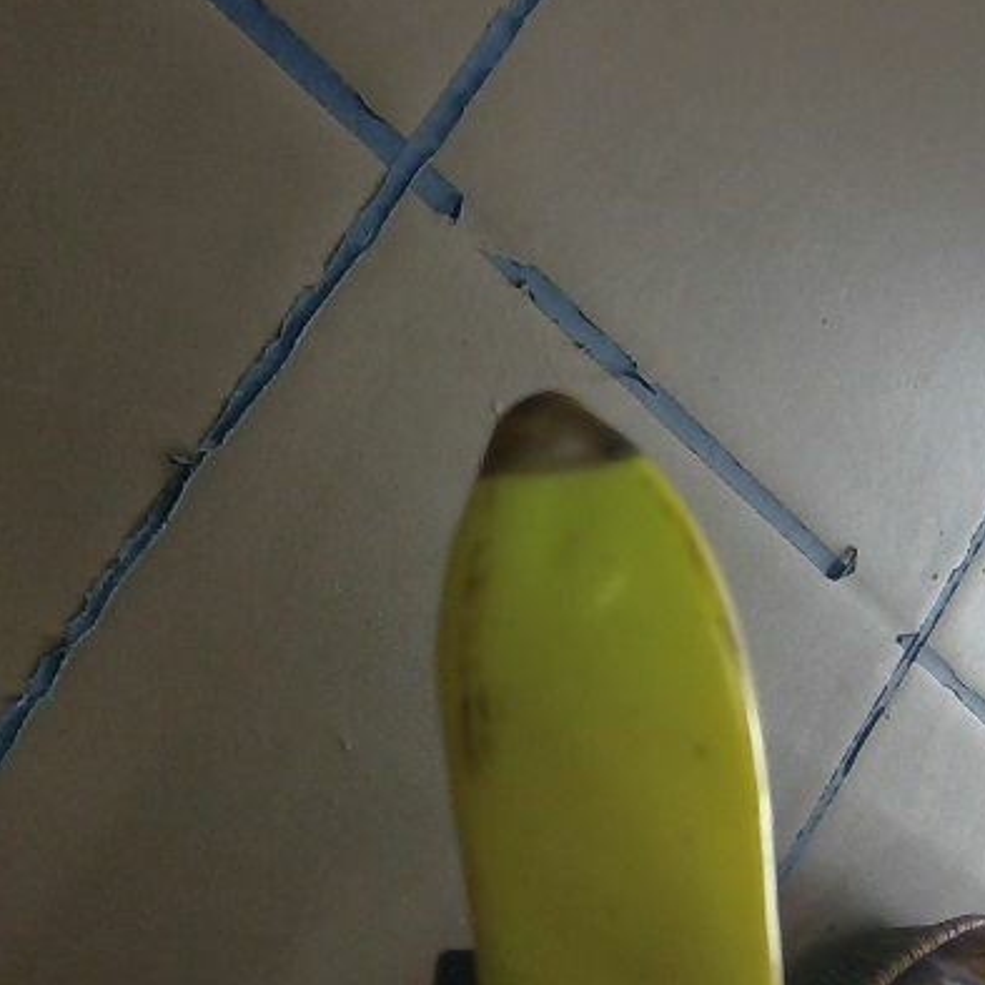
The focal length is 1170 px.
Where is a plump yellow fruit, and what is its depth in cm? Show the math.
Pixel: (600, 715)
Edges: (445, 721), (748, 679)
Span in the image = sqrt((748 - 445)**2 + (721 - 679)**2) = 306 px
True span ~ 3.3 cm
Distance from the camera = focal length * true span / span in the image = 1170 * 3.3 / 306 = 12.6 cm
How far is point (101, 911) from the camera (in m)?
0.357
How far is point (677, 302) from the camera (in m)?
0.435
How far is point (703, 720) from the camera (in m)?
0.122
